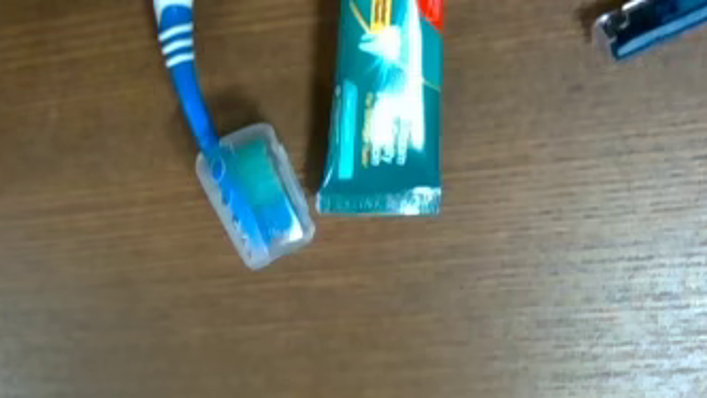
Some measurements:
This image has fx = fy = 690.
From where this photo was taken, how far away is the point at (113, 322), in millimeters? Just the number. 219
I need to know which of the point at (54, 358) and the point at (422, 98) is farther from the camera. point at (54, 358)
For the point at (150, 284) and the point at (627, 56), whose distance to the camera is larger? point at (150, 284)
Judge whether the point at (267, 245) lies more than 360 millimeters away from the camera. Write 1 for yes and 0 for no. 0
